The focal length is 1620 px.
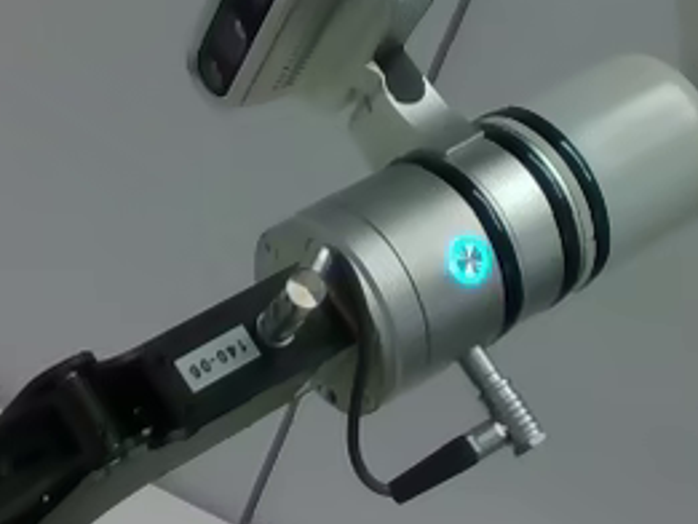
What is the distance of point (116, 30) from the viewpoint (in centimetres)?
89.5

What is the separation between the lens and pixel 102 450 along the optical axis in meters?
0.454

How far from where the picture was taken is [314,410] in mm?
865

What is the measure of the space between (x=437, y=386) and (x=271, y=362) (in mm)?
388

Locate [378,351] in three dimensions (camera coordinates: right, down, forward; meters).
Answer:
(0.009, 0.026, 0.474)

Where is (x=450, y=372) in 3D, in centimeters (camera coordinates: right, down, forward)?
(5.3, 5.8, 84.9)

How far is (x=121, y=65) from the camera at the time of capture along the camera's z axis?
2.934 ft

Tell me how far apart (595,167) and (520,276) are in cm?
4.4

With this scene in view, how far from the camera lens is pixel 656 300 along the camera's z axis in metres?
0.828

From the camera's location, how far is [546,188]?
1.642 feet

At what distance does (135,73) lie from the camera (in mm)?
893

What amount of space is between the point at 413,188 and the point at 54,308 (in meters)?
0.449

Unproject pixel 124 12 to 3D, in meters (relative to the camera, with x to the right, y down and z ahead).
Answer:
(-0.124, -0.139, 0.895)

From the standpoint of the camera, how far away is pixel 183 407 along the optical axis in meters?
0.458

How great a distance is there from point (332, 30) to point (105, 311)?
15.16 inches

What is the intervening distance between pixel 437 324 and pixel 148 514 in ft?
1.232

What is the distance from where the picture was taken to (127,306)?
2.930 feet

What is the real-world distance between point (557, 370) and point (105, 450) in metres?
0.422

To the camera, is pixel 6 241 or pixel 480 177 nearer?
pixel 480 177

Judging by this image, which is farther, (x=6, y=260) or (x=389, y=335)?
(x=6, y=260)

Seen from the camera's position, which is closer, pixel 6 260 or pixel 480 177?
pixel 480 177
